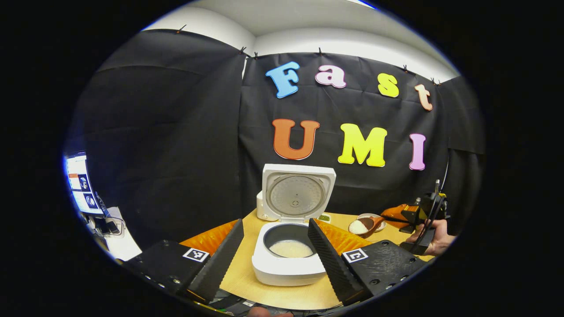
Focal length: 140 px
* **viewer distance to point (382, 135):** 0.740m
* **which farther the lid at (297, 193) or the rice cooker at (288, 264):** the lid
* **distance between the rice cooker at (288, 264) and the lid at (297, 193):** 0.249m
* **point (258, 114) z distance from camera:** 0.924m
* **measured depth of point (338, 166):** 0.852m
